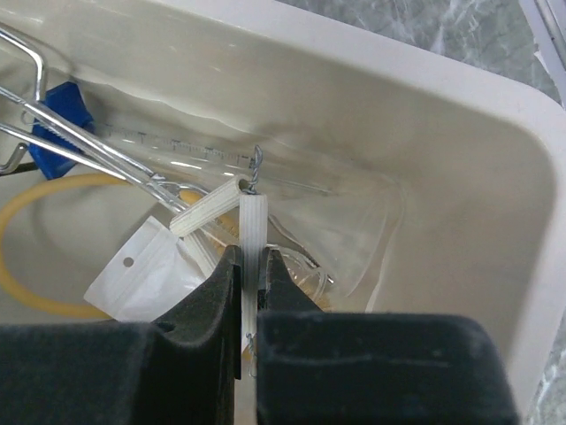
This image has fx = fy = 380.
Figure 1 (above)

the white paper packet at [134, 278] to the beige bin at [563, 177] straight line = 8.3 inches
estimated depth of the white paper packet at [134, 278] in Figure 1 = 9.0 inches
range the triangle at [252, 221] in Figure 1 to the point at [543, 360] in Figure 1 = 3.8 inches
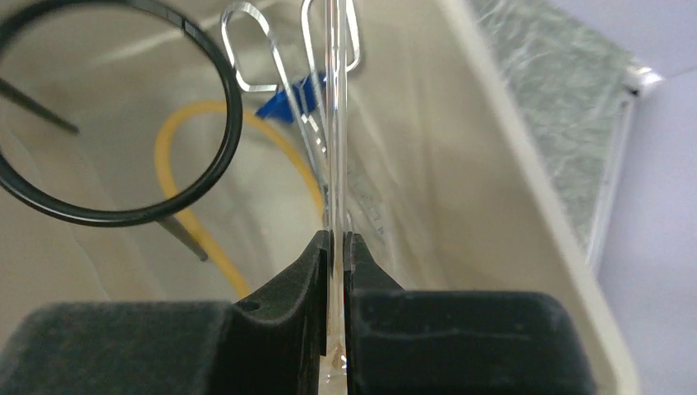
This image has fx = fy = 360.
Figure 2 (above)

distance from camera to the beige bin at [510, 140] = 5.6 inches
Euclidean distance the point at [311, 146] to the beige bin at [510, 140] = 5.4 inches
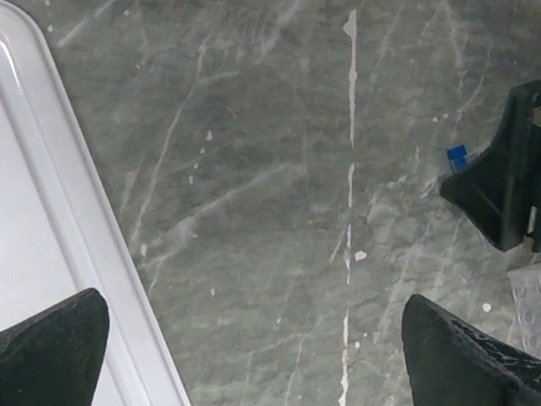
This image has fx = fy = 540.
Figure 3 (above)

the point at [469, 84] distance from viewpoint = 16.6 inches
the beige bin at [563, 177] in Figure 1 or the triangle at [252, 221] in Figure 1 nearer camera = The beige bin
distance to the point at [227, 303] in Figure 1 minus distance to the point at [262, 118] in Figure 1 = -3.5 inches
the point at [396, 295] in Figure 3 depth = 14.6 inches
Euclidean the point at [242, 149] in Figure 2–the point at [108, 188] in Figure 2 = 3.5 inches
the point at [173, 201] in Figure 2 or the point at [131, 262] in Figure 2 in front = The point at [173, 201] in Figure 2
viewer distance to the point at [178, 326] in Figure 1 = 3.0 inches
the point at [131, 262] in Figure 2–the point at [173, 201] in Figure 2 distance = 5.5 inches
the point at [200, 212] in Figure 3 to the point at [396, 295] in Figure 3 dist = 5.8 inches
